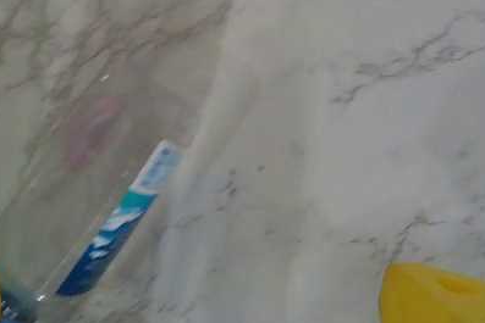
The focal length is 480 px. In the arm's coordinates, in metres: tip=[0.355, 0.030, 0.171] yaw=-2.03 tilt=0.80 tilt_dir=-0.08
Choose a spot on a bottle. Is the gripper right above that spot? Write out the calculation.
Bottle: pixel (115, 151)
Where the gripper would land: (306, 265)
Error right in the image ≈ -0.103 m
Error up in the image ≈ 0.061 m
Image right, in the arm's axes = (cos(yaw), sin(yaw)) = (cos(-2.03), sin(-2.03)) = (-0.443, -0.896)
Image up, in the arm's axes = (-sin(yaw), cos(yaw)) = (0.896, -0.443)
Move = error right × image right + error up × image up = -0.103 × (-0.443, -0.896) + 0.061 × (0.896, -0.443) = (0.100, 0.065) m
Goal = tip + move = (0.355, 0.030) + (0.100, 0.065) = (0.455, 0.095) m
Distance to move = √(0.100² + 0.065²) = 0.119 m
Lined up (within 0.02 m)? 0.119 ≥ 0.02, so no
